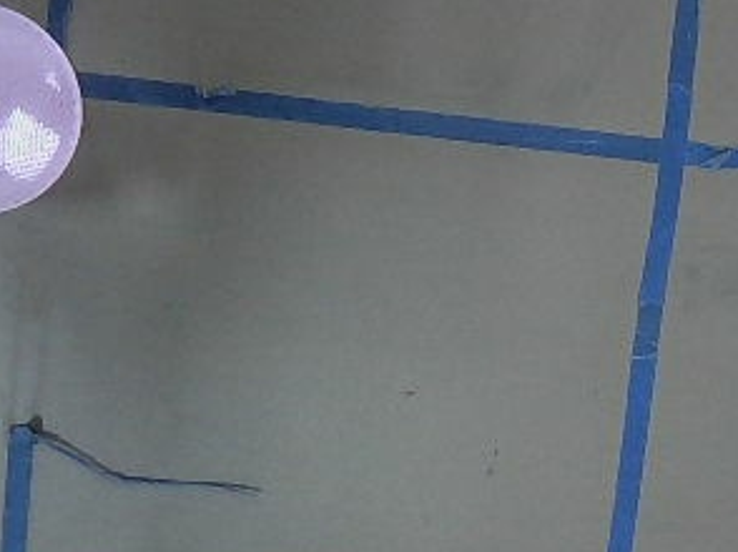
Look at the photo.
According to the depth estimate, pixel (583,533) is 48.7 cm from the camera.
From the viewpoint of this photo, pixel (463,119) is 46.2 cm away.
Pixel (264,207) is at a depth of 47.7 cm.
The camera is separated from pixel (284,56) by 46.5 cm.
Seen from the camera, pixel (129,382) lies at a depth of 49.5 cm.
